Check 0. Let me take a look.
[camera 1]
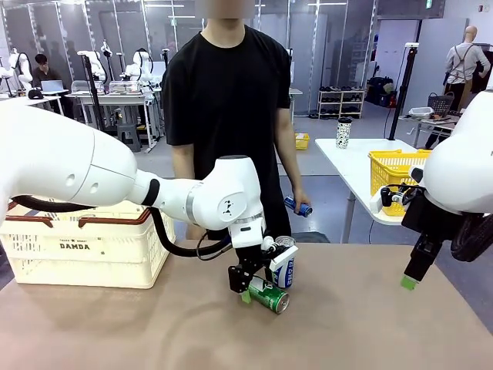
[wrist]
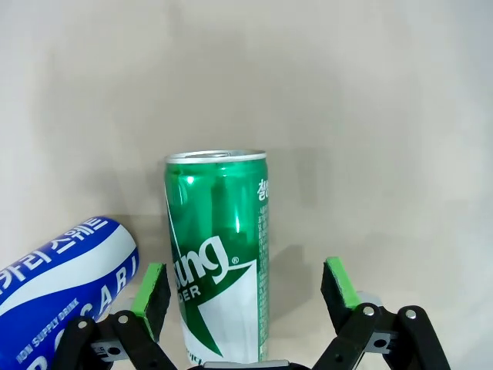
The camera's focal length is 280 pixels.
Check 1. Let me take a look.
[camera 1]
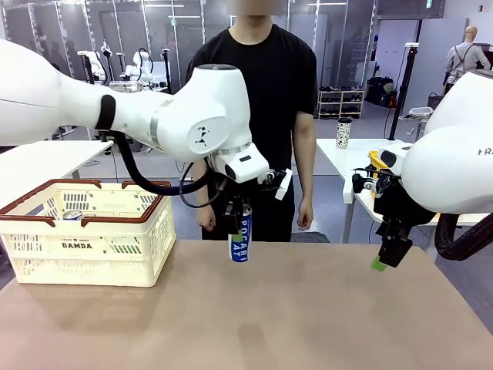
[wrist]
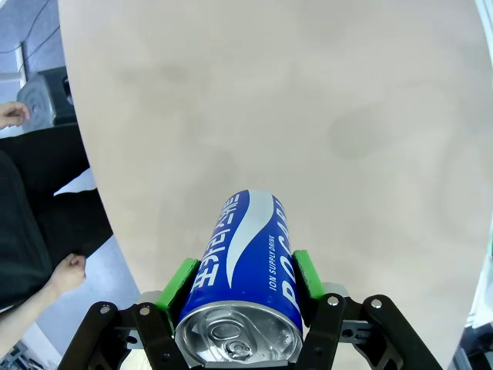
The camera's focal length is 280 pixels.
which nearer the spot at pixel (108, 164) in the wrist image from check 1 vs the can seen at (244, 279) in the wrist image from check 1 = can seen at (244, 279) in the wrist image from check 1
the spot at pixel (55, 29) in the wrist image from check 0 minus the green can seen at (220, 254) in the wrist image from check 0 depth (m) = 0.029
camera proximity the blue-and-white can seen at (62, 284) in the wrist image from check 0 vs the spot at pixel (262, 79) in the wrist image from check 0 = blue-and-white can seen at (62, 284) in the wrist image from check 0
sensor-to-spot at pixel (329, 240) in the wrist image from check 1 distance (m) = 0.360
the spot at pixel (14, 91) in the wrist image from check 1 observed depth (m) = 1.325
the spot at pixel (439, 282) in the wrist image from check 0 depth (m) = 0.173
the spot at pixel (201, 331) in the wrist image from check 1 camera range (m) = 0.101
